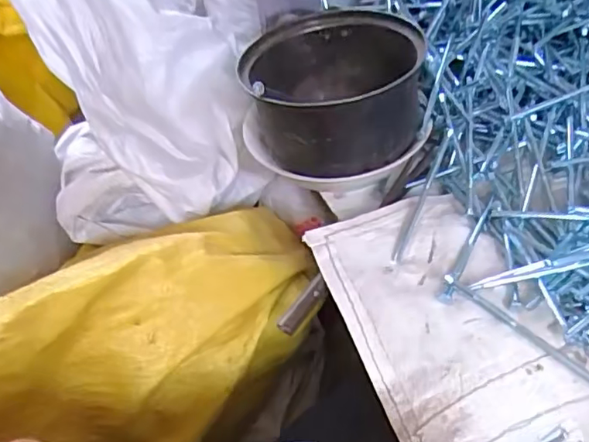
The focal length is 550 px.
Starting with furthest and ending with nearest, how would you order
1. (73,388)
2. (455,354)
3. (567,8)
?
1. (567,8)
2. (73,388)
3. (455,354)

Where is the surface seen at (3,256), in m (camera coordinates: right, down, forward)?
(-0.268, 0.036, 0.533)

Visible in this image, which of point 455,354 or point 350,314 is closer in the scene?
point 455,354

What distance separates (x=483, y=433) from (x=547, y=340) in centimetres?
9.9

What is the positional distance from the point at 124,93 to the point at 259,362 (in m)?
0.30

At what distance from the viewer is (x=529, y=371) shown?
1.318 ft

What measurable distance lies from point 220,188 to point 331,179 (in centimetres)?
15.3

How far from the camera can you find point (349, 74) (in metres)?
0.55

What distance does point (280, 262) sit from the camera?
56.0cm

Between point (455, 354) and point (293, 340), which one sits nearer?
point (455, 354)

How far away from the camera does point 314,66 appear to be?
555mm

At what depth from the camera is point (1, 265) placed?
1.745 ft

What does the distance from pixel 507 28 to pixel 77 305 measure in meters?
0.49

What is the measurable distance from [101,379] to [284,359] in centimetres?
19.6

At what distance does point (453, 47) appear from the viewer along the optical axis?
0.58m

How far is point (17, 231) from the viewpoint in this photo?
0.54m

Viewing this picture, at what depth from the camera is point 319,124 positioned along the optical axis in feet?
1.46

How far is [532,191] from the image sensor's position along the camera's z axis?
521mm

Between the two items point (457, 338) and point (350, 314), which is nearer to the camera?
point (457, 338)

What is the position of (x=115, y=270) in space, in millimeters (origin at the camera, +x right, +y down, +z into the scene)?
(-145, 43, 462)

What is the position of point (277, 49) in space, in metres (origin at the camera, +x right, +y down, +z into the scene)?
(-0.014, -0.163, 0.546)

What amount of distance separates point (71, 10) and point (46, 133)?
0.432 feet

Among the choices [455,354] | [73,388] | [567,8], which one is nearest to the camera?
[455,354]
